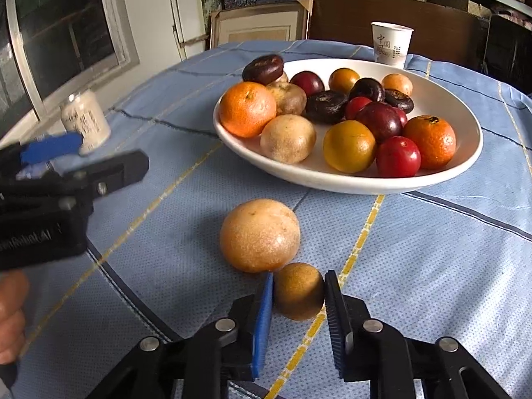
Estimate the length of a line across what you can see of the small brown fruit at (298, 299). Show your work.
True span ≈ 2.8 cm
Edge pixels: (298, 262), (299, 320)
Span in the image = √((299 - 298)² + (320 - 262)²) = 58 px
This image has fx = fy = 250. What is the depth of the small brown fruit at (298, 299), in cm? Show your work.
Depth = focal length · true span / span in the image = 250 · 2.8 / 58 = 12.1 cm
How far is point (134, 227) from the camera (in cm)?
17.4
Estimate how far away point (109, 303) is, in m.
0.13
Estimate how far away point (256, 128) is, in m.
0.19
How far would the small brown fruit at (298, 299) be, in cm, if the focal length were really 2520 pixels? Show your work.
Depth = focal length · true span / span in the image = 2520 · 2.8 / 58 = 121.7 cm
